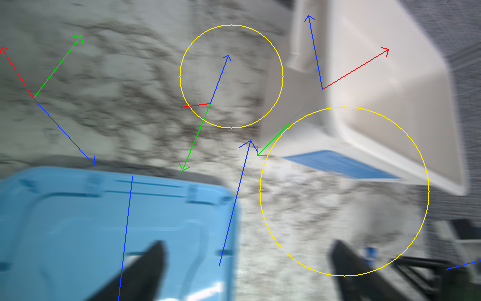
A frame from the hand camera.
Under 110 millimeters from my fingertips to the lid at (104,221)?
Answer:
No
